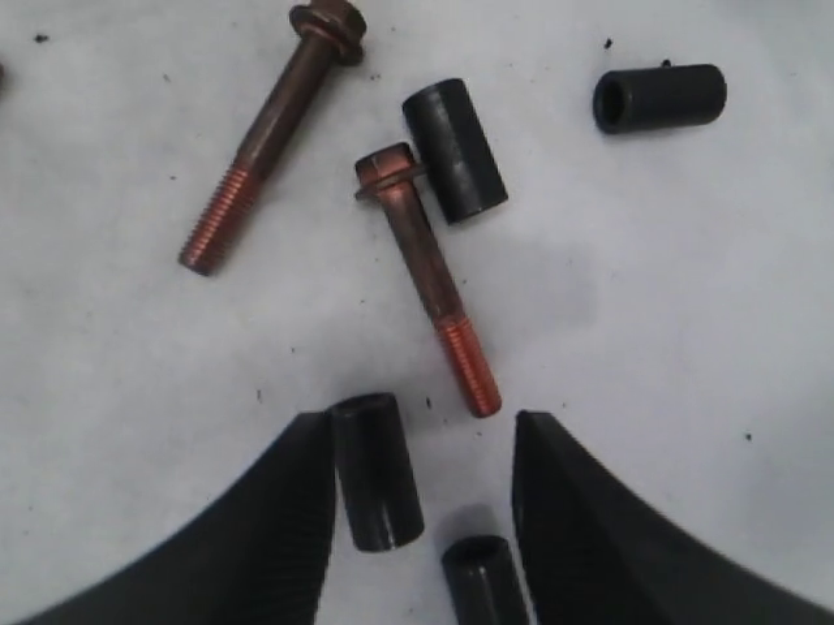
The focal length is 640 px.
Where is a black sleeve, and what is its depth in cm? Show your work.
Pixel: (375, 472)
Endpoints: (357, 396), (392, 548)
Size in pixels = sqrt((392 - 357)**2 + (548 - 396)**2) = 156 px
True size ~ 3.5 cm
Depth = focal length * true size / size in pixels = 640 * 3.5 / 156 = 14.4 cm
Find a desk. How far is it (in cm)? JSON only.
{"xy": [678, 327], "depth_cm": 19.1}
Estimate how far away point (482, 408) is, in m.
0.164
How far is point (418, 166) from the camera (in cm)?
15.5
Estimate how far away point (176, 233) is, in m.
0.152
